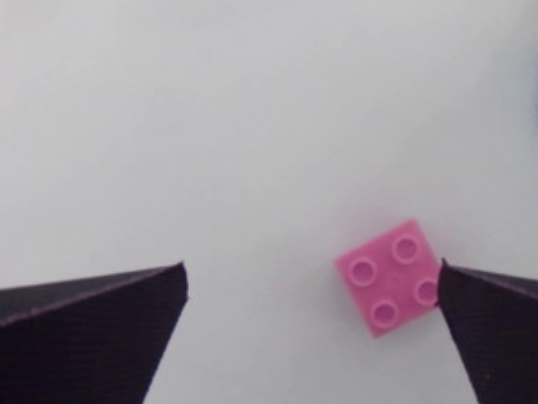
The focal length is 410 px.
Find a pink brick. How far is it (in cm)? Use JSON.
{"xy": [390, 269], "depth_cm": 13.6}
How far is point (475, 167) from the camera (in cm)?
15.0
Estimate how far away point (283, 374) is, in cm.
15.1
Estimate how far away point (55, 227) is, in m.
0.177
